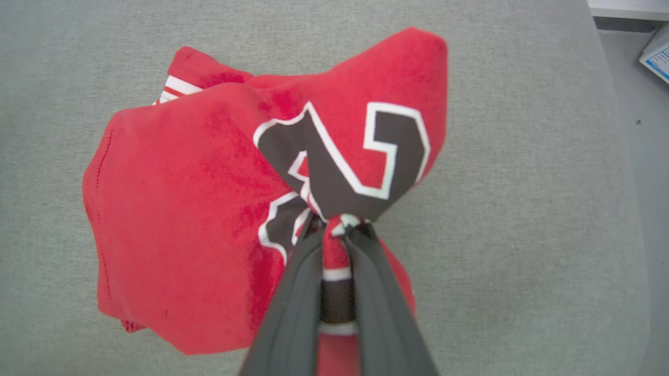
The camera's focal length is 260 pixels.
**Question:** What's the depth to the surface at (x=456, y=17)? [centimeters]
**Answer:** Seen from the camera, the surface at (x=456, y=17) lies at a depth of 21.1 cm.

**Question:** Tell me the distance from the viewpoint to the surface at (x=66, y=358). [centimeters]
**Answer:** The distance between the lens and the surface at (x=66, y=358) is 18.0 cm.

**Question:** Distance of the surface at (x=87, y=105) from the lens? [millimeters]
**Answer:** The depth of the surface at (x=87, y=105) is 199 mm.

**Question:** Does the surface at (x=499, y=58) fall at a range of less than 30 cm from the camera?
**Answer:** yes

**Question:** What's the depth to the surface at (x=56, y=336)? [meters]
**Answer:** Measured from the camera, the surface at (x=56, y=336) is 0.181 m away.

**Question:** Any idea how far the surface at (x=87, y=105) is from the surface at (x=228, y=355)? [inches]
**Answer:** A straight line from the surface at (x=87, y=105) to the surface at (x=228, y=355) would be 8.8 in long.

